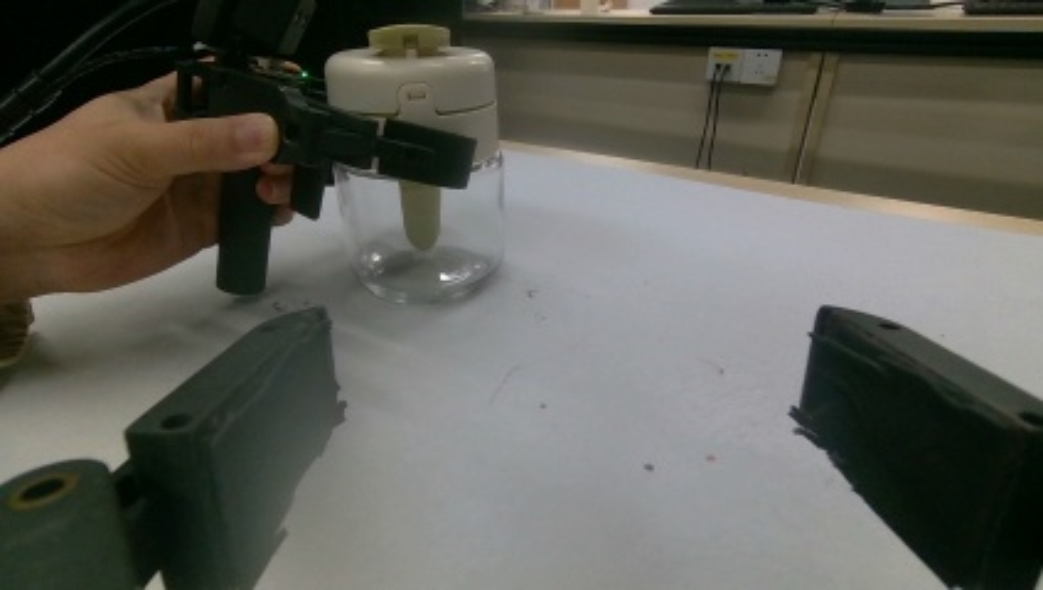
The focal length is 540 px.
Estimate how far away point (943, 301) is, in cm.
27.1
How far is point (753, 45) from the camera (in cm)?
128.7
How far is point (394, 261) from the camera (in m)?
0.26
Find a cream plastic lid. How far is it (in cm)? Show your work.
Location: (419, 79)
Edge pixels: (349, 52), (496, 108)
Span in pixels = √((496 - 349)² + (108 - 52)²) = 157 px
True span ≈ 6.9 cm
Distance = focal length · true span / span in pixels = 540 · 6.9 / 157 = 23.7 cm
